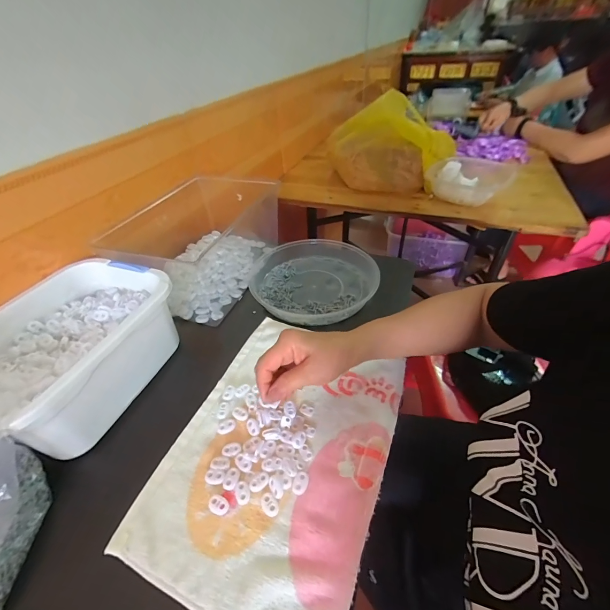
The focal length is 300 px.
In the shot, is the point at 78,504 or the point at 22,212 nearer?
the point at 78,504

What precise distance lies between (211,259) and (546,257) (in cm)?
212.8

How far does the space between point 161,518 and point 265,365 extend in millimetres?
186

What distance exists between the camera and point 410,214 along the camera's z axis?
33.72 inches

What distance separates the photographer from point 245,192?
65.0 cm

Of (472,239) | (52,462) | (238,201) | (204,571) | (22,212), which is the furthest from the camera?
(472,239)

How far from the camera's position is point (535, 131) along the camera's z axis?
120.1cm

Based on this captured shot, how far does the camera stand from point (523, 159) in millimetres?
1094

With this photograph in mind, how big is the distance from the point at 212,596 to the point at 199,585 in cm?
1.6

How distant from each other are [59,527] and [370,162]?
0.997 metres

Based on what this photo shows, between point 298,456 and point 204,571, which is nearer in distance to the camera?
point 204,571

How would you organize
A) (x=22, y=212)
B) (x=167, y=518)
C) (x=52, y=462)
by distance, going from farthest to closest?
(x=22, y=212) → (x=52, y=462) → (x=167, y=518)

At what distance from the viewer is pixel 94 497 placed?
37.0cm

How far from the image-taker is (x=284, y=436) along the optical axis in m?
0.361

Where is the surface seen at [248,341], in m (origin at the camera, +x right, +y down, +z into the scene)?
(-0.091, 0.059, 0.485)

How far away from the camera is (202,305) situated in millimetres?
545

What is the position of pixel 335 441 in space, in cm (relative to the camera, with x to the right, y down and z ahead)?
(3.6, 16.2, 35.9)

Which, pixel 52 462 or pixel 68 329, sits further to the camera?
pixel 68 329

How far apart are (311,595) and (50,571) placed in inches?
11.23

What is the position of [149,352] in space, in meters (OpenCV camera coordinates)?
(-0.225, 0.069, 0.438)

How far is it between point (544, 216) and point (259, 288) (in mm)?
770

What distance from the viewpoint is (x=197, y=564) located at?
282mm

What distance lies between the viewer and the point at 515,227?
78.5 centimetres
